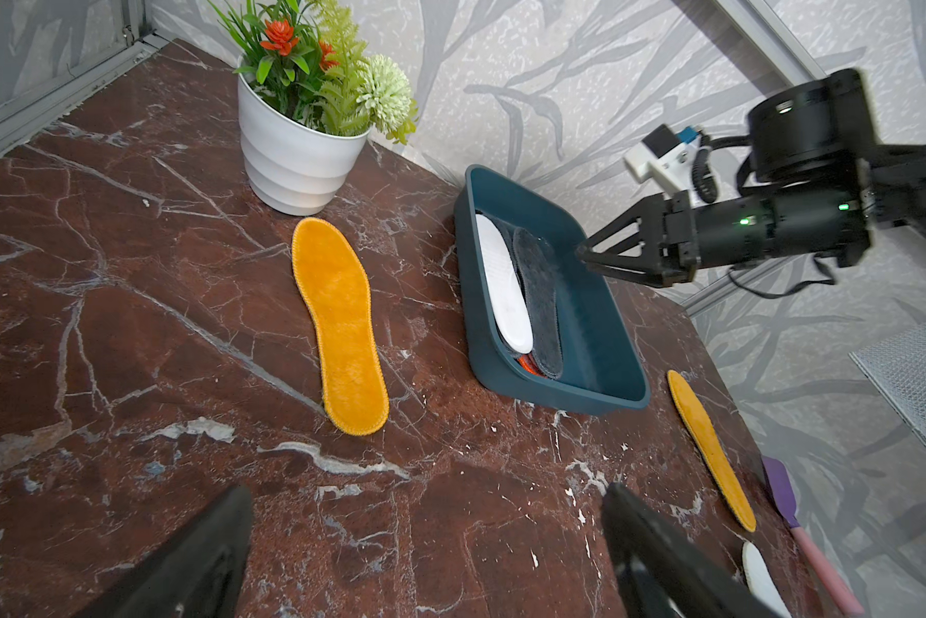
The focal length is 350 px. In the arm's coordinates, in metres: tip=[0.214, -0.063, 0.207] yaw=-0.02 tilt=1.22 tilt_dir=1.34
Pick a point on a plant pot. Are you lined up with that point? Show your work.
Plant pot: pixel (300, 161)
Going straight down, the gripper lands at: (283, 568)
Error right in the image ≈ -0.075 m, after correcting for the viewing angle (in raw pixels, the point is right of the landing spot)
Error up in the image ≈ 0.290 m
Image right, in the arm's axes = (cos(yaw), sin(yaw)) = (cos(-0.02), sin(-0.02)) = (1.000, -0.020)
Image up, in the arm's axes = (-sin(yaw), cos(yaw)) = (0.020, 1.000)
Move = error right × image right + error up × image up = -0.075 × (1.000, -0.020) + 0.290 × (0.020, 1.000) = (-0.069, 0.291) m
Goal = tip + move = (0.214, -0.063) + (-0.069, 0.291) = (0.145, 0.228) m
Length of the move = √((-0.069)² + 0.291²) = 0.299 m
Lined up (within 0.02 m)? 0.299 ≥ 0.02, so no
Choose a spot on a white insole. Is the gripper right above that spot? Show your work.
White insole: pixel (499, 269)
Going straight down, the gripper lands at: (283, 568)
Error right in the image ≈ 0.186 m
Error up in the image ≈ 0.304 m
Image right, in the arm's axes = (cos(yaw), sin(yaw)) = (cos(-0.02), sin(-0.02)) = (1.000, -0.020)
Image up, in the arm's axes = (-sin(yaw), cos(yaw)) = (0.020, 1.000)
Move = error right × image right + error up × image up = 0.186 × (1.000, -0.020) + 0.304 × (0.020, 1.000) = (0.192, 0.300) m
Goal = tip + move = (0.214, -0.063) + (0.192, 0.300) = (0.406, 0.237) m
Length of the move = √(0.192² + 0.300²) = 0.356 m
Lined up (within 0.02 m)? 0.356 ≥ 0.02, so no
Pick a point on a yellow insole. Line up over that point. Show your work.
Yellow insole: pixel (331, 277)
Going straight down, the gripper lands at: (283, 568)
Error right in the image ≈ -0.013 m, after correcting for the viewing angle (in raw pixels, the point is right of the landing spot)
Error up in the image ≈ 0.238 m
Image right, in the arm's axes = (cos(yaw), sin(yaw)) = (cos(-0.02), sin(-0.02)) = (1.000, -0.020)
Image up, in the arm's axes = (-sin(yaw), cos(yaw)) = (0.020, 1.000)
Move = error right × image right + error up × image up = -0.013 × (1.000, -0.020) + 0.238 × (0.020, 1.000) = (-0.008, 0.238) m
Goal = tip + move = (0.214, -0.063) + (-0.008, 0.238) = (0.206, 0.175) m
Length of the move = √((-0.008)² + 0.238²) = 0.238 m
Lined up before the move (within 0.02 m)? 0.238 ≥ 0.02, so no
